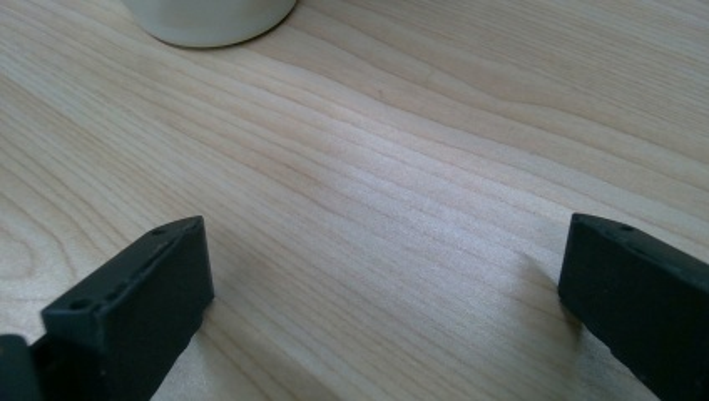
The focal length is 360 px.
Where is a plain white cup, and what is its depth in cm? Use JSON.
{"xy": [188, 22], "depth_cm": 12.5}
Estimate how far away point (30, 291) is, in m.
0.096
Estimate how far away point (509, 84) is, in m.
0.130
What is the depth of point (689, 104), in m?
0.126
